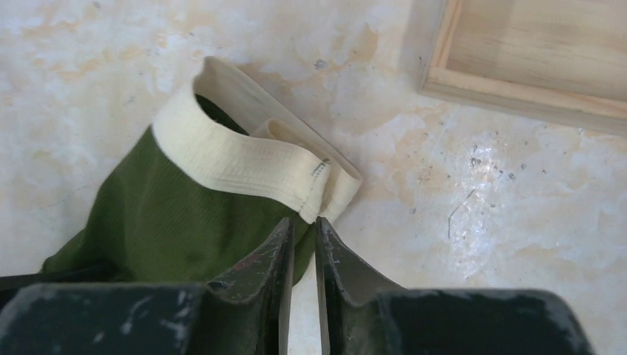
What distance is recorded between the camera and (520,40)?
0.160 meters

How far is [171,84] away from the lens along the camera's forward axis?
0.214 meters

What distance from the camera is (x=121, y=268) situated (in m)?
0.229

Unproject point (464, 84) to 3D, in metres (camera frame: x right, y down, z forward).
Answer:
(0.060, -0.038, 0.126)

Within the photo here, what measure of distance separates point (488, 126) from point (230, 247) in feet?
0.530

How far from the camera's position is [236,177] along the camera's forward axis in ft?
0.519

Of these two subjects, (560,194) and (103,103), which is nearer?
(560,194)

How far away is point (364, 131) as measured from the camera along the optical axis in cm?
18.8

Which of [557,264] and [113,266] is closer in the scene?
[557,264]

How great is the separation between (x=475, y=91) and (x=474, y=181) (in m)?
0.067

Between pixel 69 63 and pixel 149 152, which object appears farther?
pixel 69 63

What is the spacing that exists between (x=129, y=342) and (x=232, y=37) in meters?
0.202

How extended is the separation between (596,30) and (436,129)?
8.4 cm

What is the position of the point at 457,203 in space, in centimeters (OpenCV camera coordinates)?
(8.1, 1.4, 18.0)

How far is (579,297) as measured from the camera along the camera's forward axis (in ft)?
0.563

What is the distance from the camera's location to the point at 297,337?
217 mm

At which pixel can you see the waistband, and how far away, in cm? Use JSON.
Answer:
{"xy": [244, 159], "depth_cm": 15.5}

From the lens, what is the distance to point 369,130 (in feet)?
0.613
